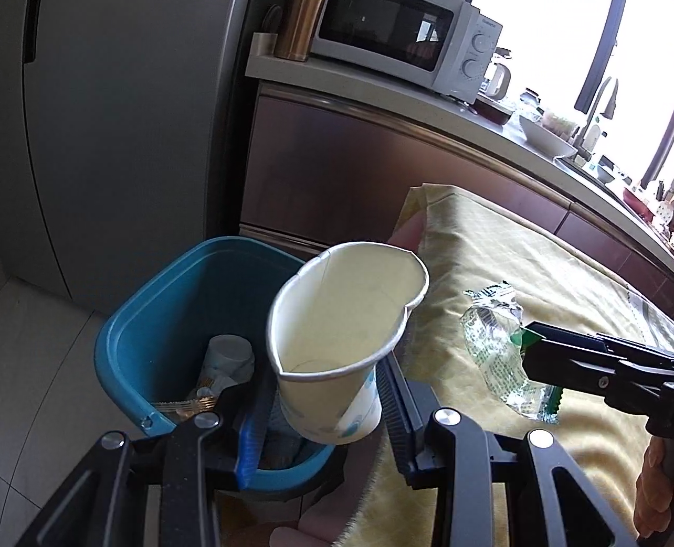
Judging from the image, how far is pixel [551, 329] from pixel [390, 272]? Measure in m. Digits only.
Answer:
0.102
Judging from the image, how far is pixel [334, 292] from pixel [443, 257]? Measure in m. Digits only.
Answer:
0.194
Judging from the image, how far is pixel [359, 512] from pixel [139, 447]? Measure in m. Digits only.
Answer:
0.120
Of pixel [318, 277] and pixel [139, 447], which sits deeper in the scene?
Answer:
pixel [318, 277]
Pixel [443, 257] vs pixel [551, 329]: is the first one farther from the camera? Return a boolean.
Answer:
true
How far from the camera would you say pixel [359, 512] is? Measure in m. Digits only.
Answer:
0.133
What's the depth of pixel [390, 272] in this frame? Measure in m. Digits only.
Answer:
0.142
